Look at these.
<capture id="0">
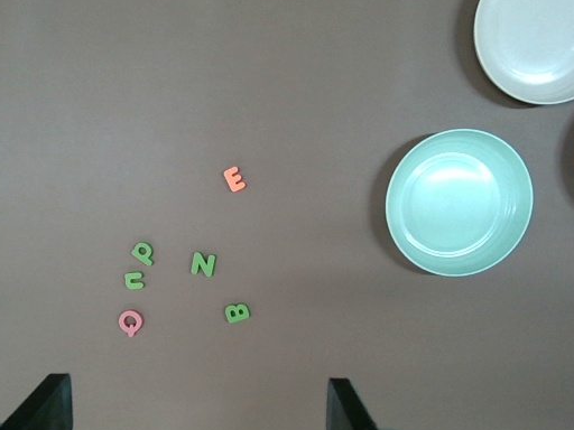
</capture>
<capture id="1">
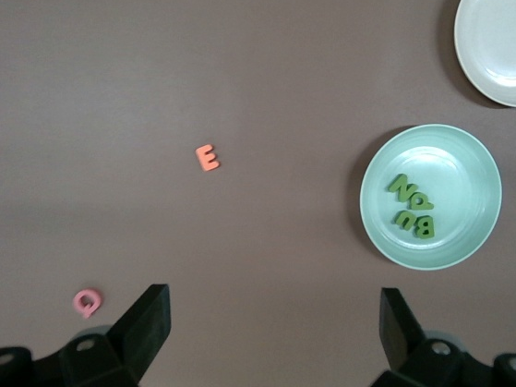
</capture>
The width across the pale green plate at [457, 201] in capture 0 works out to 19.6 cm.
